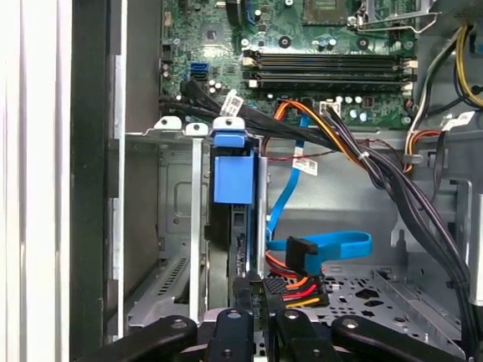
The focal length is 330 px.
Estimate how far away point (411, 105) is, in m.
0.31
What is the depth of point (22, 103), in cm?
35.5
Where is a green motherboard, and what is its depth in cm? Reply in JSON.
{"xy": [286, 40], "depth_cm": 32.2}
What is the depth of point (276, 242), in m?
0.24
